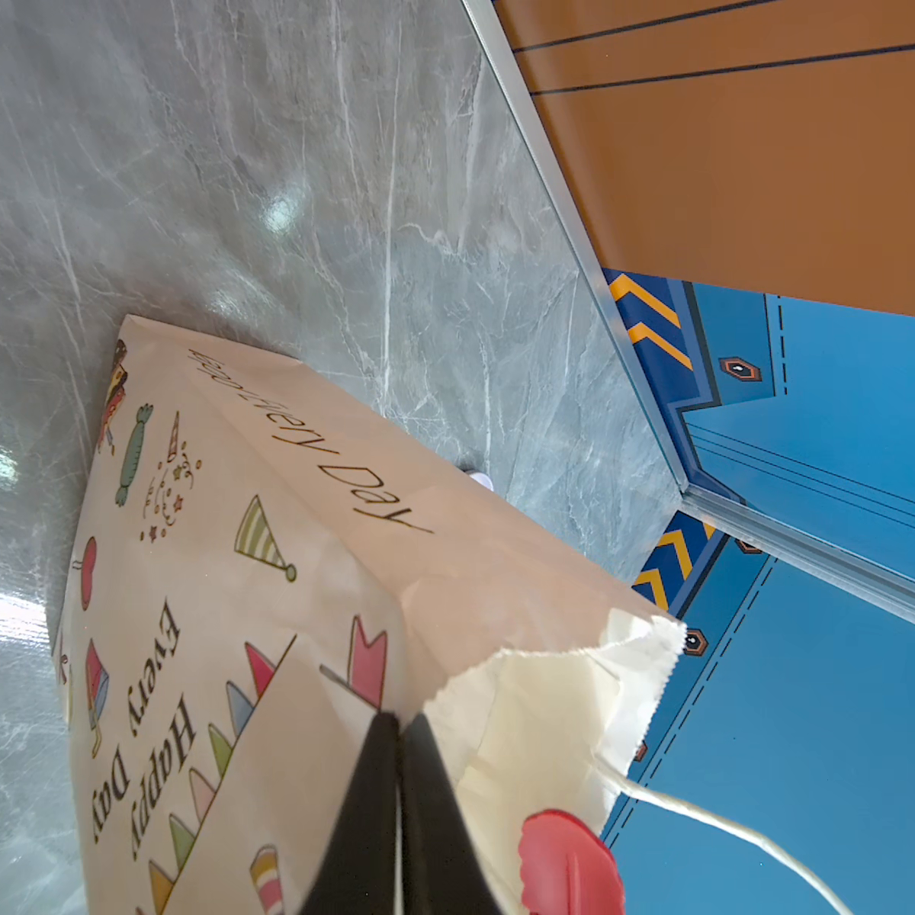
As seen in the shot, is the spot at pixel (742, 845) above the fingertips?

No.

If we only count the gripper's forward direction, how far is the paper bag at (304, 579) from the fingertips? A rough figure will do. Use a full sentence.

Along the tool axis, the paper bag at (304, 579) sits beyond the tool tip by 0.03 meters.

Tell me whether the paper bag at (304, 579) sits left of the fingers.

Yes

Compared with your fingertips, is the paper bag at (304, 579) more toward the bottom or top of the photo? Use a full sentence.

The paper bag at (304, 579) is nearer the top of the photo than the fingertips.

